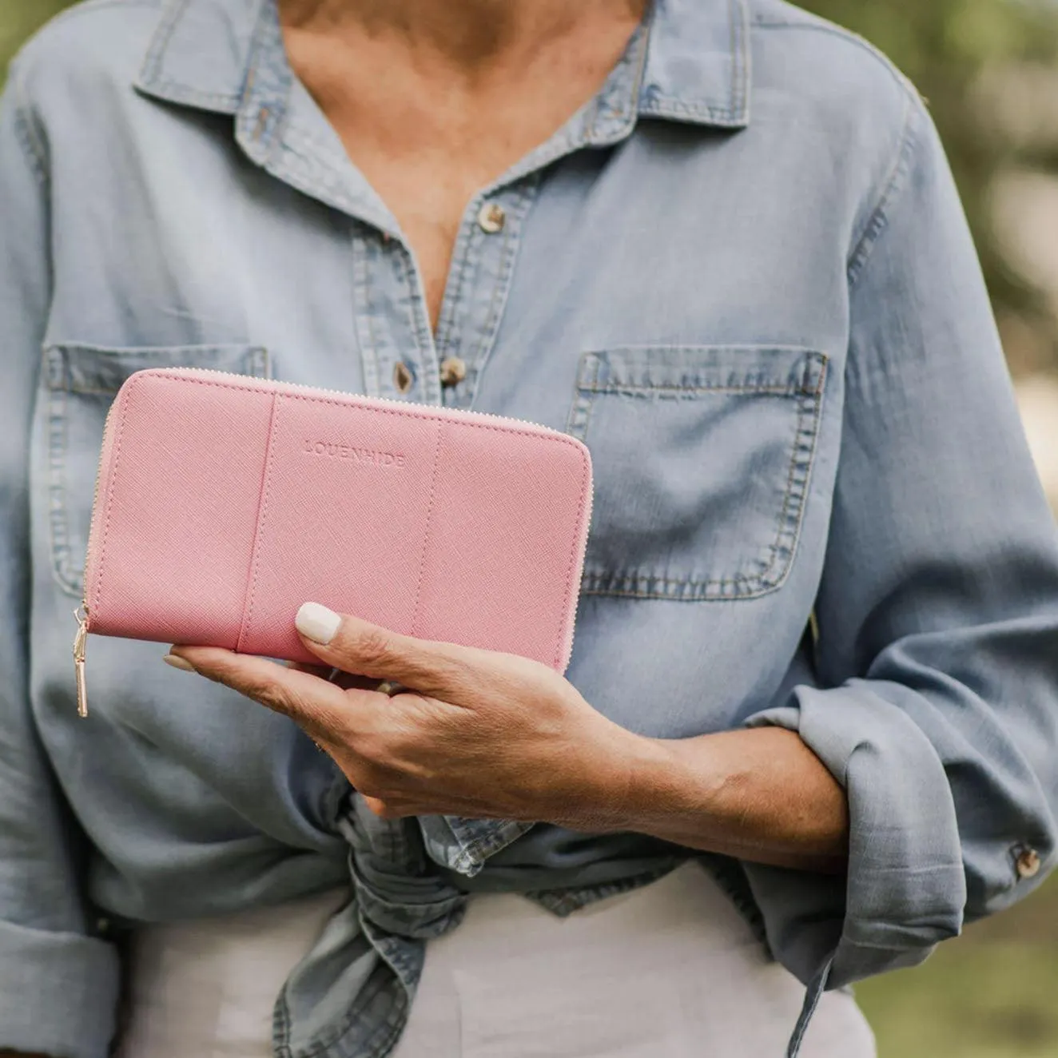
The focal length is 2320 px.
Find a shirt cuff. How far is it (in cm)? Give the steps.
Location: (881, 843)
Edge pixels: (865, 976), (871, 685)
Span in the image = √((871 − 865)² + (976 − 685)²) = 291 px
True span ≈ 12.2 cm
Depth = focal length × true span / span in the image = 2320 × 12.2 / 291 = 97.3 cm
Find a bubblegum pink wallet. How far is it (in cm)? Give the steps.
Location: (328, 521)
Edge pixels: (95, 508), (586, 533)
Span in the image = √((586 − 95)² + (533 − 508)²) = 492 px
True span ≈ 18.8 cm
Depth = focal length × true span / span in the image = 2320 × 18.8 / 492 = 88.7 cm
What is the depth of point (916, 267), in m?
1.014
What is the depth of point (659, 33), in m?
1.044
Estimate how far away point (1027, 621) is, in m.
0.998
